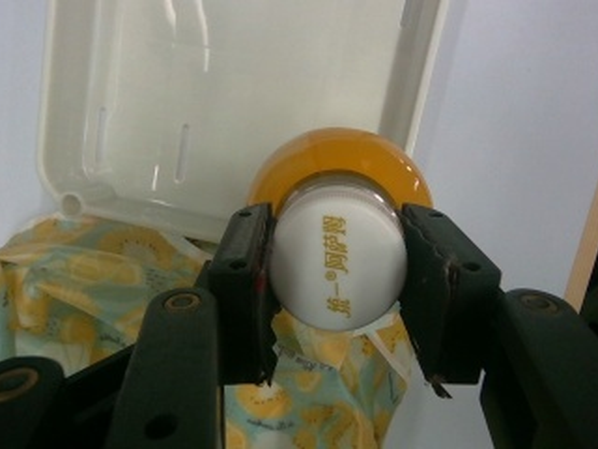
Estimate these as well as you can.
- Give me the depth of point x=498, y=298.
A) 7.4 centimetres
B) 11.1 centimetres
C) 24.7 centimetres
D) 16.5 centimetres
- A
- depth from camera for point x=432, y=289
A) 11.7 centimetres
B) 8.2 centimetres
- B
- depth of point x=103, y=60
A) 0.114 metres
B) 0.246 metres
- B
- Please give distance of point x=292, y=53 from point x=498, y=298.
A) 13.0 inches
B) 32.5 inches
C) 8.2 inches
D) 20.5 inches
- C
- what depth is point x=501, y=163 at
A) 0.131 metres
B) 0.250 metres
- B
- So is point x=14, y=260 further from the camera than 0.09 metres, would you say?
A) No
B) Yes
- B
